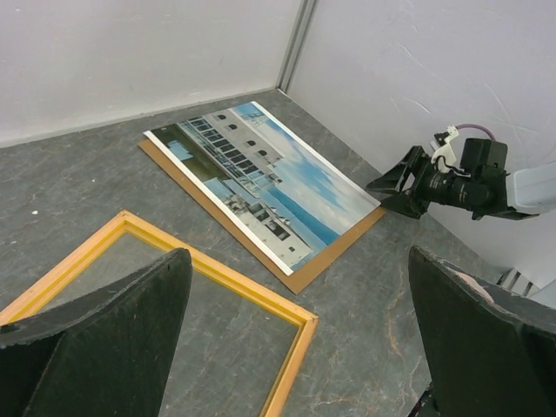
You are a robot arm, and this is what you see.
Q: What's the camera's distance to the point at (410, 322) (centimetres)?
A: 59.7 cm
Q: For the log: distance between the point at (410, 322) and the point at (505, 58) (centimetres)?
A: 49.3 cm
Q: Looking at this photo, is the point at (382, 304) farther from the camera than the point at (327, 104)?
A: No
